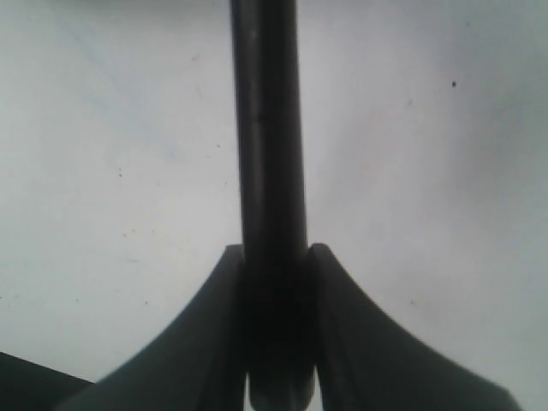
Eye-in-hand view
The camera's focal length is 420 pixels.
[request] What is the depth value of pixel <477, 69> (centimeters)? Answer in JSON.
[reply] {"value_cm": 12.1}
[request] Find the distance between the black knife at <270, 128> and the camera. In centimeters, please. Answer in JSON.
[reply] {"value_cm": 9.5}
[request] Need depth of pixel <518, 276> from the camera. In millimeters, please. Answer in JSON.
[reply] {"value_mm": 156}
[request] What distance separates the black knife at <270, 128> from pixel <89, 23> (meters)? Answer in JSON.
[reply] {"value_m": 0.068}
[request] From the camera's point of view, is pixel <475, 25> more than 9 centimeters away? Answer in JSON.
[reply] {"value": true}
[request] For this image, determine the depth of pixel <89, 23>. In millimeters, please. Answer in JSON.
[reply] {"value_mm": 123}
